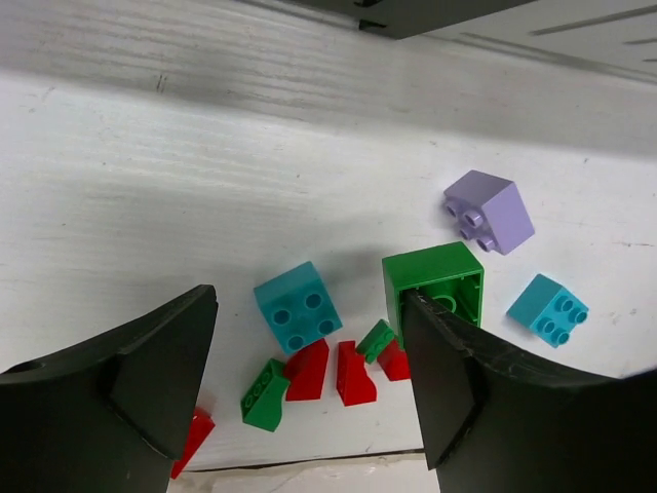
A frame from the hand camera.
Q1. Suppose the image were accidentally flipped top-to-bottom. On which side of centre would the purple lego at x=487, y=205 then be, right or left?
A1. right

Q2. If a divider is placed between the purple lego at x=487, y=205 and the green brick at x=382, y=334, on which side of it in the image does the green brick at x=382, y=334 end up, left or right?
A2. left

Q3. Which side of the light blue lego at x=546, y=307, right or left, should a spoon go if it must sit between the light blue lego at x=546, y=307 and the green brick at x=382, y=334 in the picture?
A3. left

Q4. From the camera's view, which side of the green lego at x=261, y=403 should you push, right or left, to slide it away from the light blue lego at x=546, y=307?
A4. right

